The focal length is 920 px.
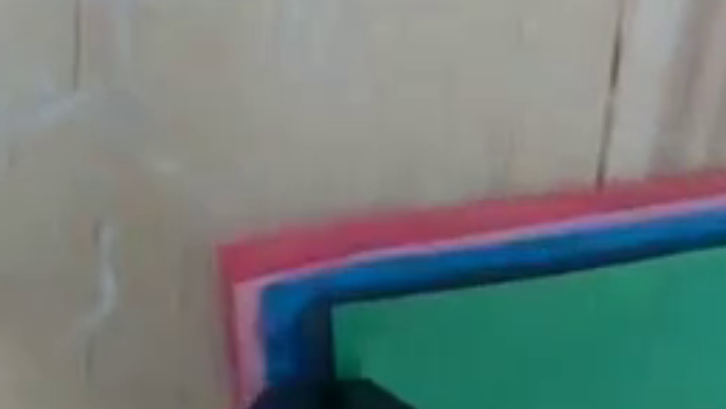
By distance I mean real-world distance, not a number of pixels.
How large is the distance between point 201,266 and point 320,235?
1.4 centimetres

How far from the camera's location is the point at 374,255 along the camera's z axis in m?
0.108

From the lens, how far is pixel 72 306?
100mm

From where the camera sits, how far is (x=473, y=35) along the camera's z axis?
0.350 feet

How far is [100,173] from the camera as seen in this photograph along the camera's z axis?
0.324 ft

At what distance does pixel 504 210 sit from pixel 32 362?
58mm

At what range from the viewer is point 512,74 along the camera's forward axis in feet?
0.357

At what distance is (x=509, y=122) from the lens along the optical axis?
4.32 inches

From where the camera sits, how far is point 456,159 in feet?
0.357

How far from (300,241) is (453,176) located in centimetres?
1.9

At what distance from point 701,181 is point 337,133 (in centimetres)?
4.6

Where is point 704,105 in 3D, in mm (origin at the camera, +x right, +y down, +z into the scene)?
(40, -11, 116)

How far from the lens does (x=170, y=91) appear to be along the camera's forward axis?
0.326ft

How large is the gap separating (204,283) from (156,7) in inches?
1.23

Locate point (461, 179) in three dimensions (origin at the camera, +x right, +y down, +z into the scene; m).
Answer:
(0.011, -0.003, 0.109)

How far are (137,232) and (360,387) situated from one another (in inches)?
1.19

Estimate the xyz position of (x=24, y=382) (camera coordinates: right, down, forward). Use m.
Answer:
(-0.039, 0.020, 0.100)

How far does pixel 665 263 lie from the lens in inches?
4.59
